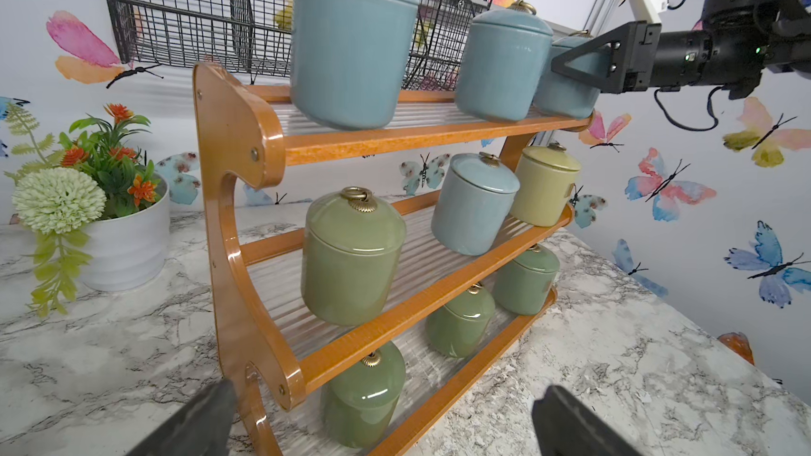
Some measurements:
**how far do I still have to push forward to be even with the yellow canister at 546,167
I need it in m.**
0.334 metres

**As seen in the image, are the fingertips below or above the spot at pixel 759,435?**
Above

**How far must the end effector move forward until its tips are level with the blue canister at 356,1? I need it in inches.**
5.3 inches

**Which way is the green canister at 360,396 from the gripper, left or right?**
Left

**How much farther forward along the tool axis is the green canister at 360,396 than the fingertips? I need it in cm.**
11.3 centimetres

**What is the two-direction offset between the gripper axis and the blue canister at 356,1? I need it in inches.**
Left by 0.5 inches / up by 4.2 inches

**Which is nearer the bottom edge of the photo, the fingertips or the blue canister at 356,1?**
The fingertips

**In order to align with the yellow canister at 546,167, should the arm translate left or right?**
Right

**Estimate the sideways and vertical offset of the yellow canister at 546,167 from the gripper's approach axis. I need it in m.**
Right by 0.214 metres / down by 0.048 metres

